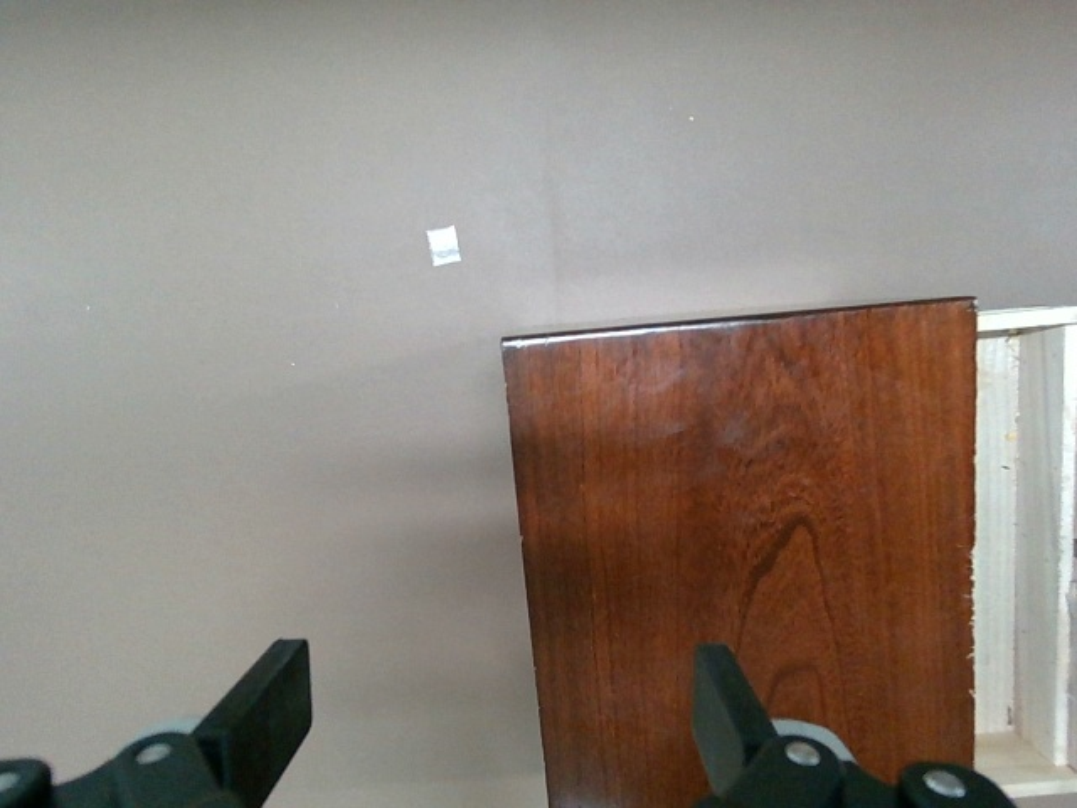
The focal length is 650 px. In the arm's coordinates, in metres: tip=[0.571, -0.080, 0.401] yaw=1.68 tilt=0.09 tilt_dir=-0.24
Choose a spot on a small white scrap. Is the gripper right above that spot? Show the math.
Small white scrap: pixel (445, 246)
Where the gripper would land: (535, 462)
Error right in the image: about -0.082 m
Error up in the image: about 0.135 m
Image right, in the arm's axes = (cos(yaw), sin(yaw)) = (cos(1.68), sin(1.68)) = (-0.109, 0.994)
Image up, in the arm's axes = (-sin(yaw), cos(yaw)) = (-0.994, -0.109)
Move = error right * image right + error up * image up = -0.082 * (-0.109, 0.994) + 0.135 * (-0.994, -0.109) = (-0.125, -0.096) m
Goal = tip + move = (0.571, -0.080) + (-0.125, -0.096) = (0.446, -0.176) m
Distance to move = sqrt((-0.125)^2 + (-0.096)^2) = 0.158 m
Lined up (within 0.02 m)? 0.158 >= 0.02, so no
